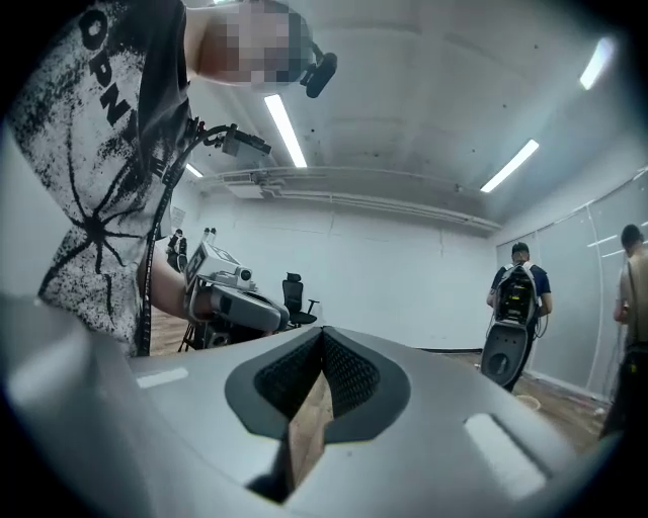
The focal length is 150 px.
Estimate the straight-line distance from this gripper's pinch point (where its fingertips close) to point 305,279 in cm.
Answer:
321.3

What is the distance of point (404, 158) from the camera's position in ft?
8.903

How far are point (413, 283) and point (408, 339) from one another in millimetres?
1146

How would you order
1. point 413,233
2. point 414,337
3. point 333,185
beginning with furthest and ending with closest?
point 333,185 → point 413,233 → point 414,337

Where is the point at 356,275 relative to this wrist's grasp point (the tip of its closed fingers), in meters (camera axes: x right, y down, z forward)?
(0.661, 0.432, 2.977)

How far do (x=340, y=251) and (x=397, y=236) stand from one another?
1.289 metres

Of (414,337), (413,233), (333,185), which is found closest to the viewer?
(414,337)

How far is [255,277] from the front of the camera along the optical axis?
3.457m

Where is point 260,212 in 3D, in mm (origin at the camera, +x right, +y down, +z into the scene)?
(-1746, -1065, 3874)

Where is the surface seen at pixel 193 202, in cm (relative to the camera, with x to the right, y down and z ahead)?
(-444.6, -167.5, 408.5)

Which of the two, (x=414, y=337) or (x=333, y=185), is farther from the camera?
(x=333, y=185)

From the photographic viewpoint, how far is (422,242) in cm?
300.4

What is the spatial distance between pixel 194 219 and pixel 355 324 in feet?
19.300

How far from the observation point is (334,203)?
140.43 inches

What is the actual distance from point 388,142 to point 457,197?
88.05 inches

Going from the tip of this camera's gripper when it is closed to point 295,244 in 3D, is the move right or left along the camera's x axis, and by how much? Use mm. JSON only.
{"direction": "left", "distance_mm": 691}

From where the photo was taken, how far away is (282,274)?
335.7 centimetres

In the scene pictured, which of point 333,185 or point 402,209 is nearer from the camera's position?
point 402,209

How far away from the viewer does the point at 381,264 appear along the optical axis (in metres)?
3.050

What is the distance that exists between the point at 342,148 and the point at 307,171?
939 millimetres

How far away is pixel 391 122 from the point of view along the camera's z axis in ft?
6.725

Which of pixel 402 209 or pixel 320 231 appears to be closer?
pixel 402 209

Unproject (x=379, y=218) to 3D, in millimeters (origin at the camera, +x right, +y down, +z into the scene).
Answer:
(1220, -776, 3296)

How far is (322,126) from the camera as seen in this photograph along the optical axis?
7.809ft

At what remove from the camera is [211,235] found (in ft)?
12.711

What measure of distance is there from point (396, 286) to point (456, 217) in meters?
1.988

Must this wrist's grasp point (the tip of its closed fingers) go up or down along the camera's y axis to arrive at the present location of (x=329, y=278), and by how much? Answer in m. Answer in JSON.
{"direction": "down", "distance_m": 0.504}
